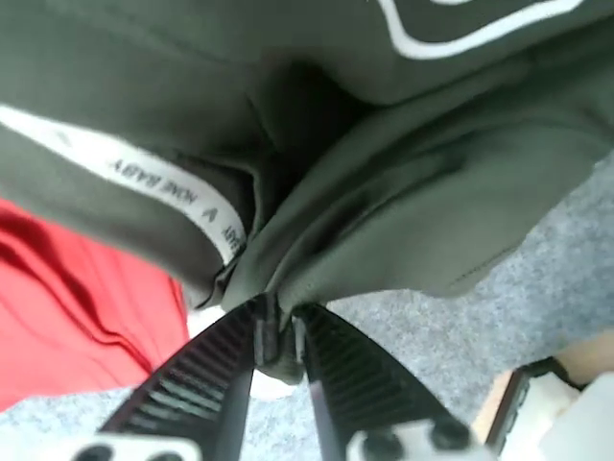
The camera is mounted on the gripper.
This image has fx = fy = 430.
camera range to the point at [364, 300] - 0.17 m
the point at [153, 308] to the point at [385, 58] straight line - 0.10 m
real distance the point at [185, 321] to the point at [391, 163] - 0.08 m
camera depth of the point at [76, 342] - 0.13 m
measured depth of the point at [153, 308] - 0.13 m
depth to the point at [385, 58] - 0.12 m
farther target (the point at [154, 392], the point at [185, 321]) - the point at [185, 321]
the point at [391, 163] distance from lens - 0.12 m
